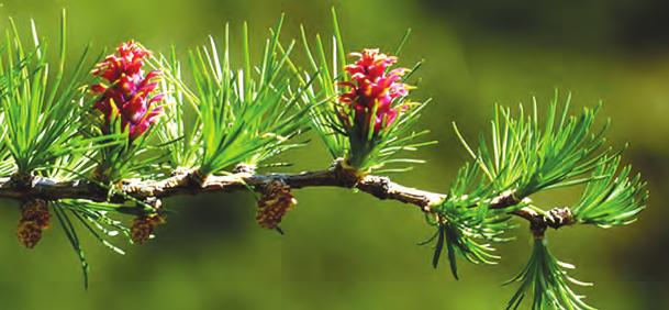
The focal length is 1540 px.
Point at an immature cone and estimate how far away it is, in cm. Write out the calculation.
Location: (127, 90)
Endpoints: (122, 44), (133, 139)
Span in the image = √((133 - 122)² + (139 - 44)²) = 96 px
Real span ≈ 1.4 cm
Distance from the camera = focal length · real span / span in the image = 1540 · 1.4 / 96 = 22.5 cm
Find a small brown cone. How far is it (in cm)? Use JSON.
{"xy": [275, 205], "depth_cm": 22.8}
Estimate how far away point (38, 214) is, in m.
0.230
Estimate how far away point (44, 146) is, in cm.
22.7
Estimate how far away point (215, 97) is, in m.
0.227
